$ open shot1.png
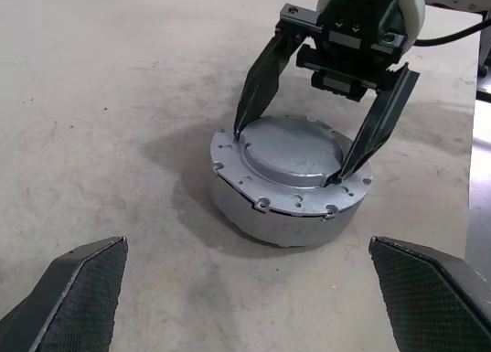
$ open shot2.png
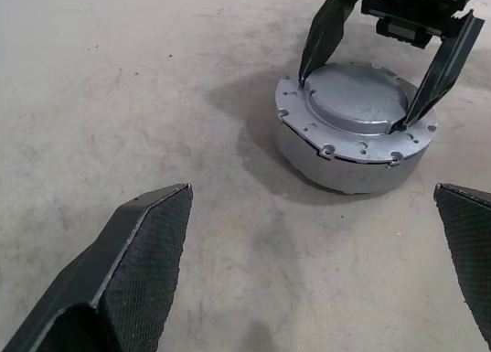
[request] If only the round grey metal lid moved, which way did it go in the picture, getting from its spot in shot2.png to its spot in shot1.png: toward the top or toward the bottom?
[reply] Toward the bottom
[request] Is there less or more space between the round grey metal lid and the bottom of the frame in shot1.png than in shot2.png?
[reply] Less
